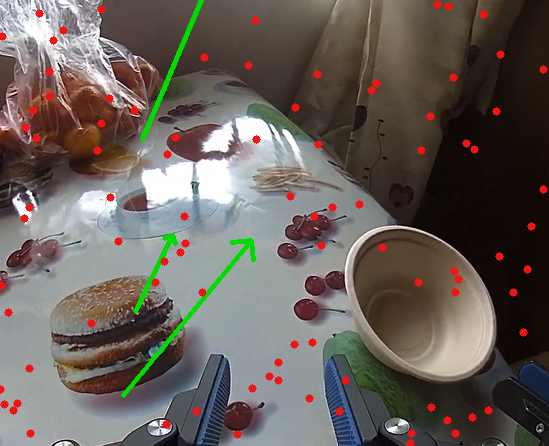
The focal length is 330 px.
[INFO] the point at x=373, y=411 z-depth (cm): 8
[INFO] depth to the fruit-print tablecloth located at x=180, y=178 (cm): 32
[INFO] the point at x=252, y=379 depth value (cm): 19
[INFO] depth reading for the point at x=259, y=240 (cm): 28
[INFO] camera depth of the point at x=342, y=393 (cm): 9
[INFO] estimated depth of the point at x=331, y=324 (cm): 24
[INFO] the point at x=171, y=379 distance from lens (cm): 18
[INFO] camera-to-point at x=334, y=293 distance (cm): 26
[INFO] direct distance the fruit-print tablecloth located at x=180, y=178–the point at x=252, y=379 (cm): 21
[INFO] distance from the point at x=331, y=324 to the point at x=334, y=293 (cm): 3
